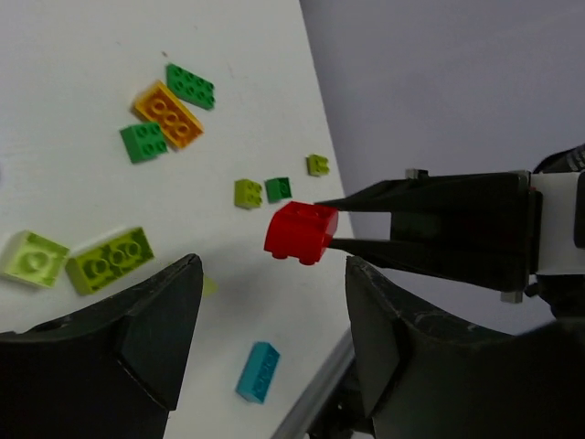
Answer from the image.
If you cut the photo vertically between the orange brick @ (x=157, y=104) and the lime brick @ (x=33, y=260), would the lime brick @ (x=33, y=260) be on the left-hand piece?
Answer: yes
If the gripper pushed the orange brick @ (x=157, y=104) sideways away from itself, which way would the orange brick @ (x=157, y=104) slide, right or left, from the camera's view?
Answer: left
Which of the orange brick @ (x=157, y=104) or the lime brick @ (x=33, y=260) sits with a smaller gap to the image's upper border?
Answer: the orange brick
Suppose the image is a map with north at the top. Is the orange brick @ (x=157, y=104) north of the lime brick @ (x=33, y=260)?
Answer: yes
